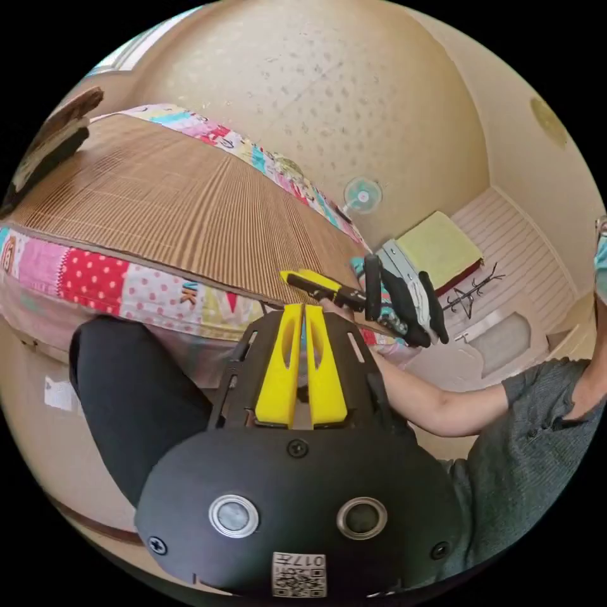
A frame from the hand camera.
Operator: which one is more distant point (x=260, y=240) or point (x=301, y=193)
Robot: point (x=301, y=193)
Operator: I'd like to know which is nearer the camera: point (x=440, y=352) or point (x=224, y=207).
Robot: point (x=224, y=207)
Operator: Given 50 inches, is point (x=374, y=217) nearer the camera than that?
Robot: nope
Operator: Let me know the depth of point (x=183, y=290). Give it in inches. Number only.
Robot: 10.4
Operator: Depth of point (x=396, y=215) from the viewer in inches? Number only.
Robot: 85.4
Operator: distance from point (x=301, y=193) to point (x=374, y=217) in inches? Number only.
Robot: 58.1
